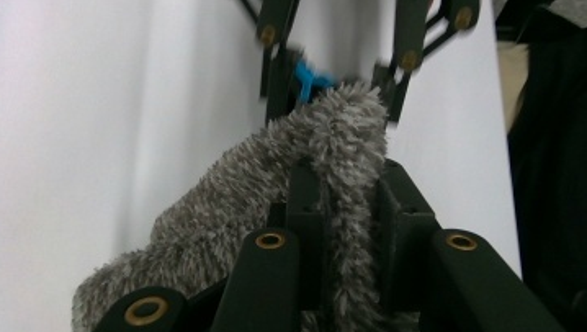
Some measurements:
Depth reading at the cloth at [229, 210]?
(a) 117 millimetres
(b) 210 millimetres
a
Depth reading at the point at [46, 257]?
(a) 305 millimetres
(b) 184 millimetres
b
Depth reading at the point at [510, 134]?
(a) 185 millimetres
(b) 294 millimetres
b
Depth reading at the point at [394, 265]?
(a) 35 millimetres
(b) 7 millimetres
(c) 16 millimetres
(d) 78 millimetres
d
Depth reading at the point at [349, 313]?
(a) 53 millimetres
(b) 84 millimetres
b
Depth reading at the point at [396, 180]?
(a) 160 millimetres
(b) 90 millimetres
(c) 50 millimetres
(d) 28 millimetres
b
